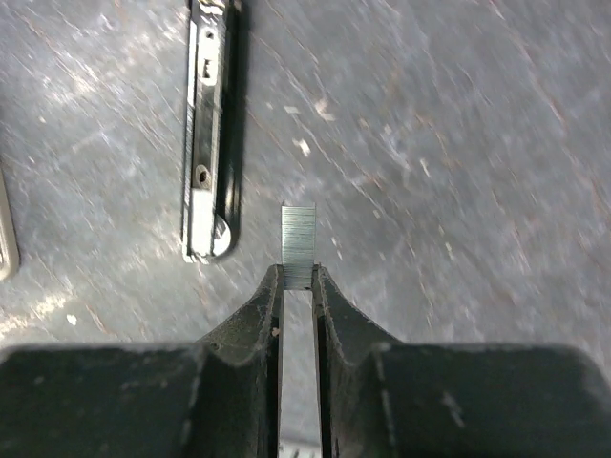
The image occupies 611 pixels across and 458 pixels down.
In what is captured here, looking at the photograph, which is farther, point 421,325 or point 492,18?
point 421,325

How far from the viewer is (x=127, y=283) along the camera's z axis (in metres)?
0.26

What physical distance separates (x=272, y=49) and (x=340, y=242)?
12.5cm

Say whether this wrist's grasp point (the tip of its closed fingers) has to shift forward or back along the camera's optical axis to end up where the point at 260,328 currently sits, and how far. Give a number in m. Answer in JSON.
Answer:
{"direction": "back", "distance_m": 0.062}

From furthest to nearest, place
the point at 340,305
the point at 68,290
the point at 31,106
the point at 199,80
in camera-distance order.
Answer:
the point at 68,290
the point at 31,106
the point at 199,80
the point at 340,305

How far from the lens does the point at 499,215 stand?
0.24m

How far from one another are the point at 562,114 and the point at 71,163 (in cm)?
30.2

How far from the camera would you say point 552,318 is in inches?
10.70

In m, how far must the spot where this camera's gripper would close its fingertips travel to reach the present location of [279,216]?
0.10

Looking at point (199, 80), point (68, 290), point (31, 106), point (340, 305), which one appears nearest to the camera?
point (340, 305)

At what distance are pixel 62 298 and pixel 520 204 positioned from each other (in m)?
0.32

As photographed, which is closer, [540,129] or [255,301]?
[255,301]

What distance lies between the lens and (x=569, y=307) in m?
0.27

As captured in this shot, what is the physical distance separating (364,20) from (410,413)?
22.0 centimetres

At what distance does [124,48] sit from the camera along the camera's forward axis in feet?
0.68

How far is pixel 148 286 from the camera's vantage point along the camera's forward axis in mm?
256

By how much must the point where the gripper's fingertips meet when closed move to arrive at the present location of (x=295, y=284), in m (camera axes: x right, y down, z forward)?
(-0.001, 0.004, -0.001)

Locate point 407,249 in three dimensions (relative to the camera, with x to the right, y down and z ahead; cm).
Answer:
(7.0, 1.3, 25.1)

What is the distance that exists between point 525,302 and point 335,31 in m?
0.23

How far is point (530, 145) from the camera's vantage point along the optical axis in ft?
0.76

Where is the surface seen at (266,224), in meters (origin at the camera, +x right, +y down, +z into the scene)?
(-0.024, -0.003, 0.243)

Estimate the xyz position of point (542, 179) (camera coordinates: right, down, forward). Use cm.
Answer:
(15.4, -3.2, 23.8)

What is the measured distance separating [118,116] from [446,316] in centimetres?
25.4

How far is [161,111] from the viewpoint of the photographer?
0.718 feet

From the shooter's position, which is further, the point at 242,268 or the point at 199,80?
the point at 242,268

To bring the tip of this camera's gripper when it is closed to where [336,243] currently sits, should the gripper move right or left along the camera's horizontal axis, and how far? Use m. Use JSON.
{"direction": "right", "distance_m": 0.024}

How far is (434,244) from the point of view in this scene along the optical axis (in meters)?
0.25
